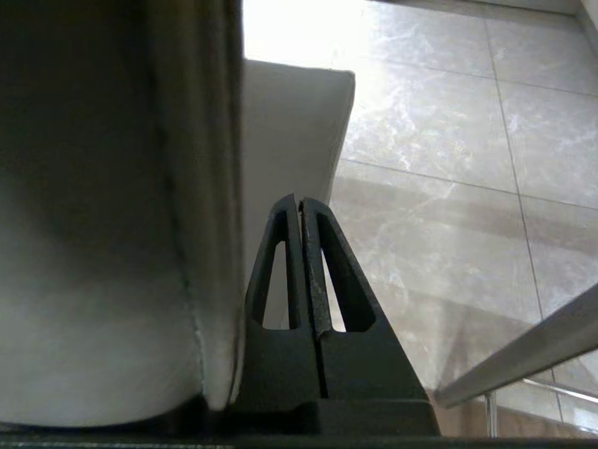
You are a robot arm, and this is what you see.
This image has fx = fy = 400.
Please report the distance between the lens and the surface at [526, 309]. Answer in a sentence. -> The surface at [526, 309] appears at a camera distance of 928 mm.
Checking: how far is the surface at [470, 197] from the surface at [539, 343]? Answer in a sentence. -> Going straight from the surface at [470, 197] to the surface at [539, 343] covers 665 mm.
For this image, determine the depth of the surface at [484, 143]. Answer in a sentence. -> From the viewpoint of this photo, the surface at [484, 143] is 1285 mm away.
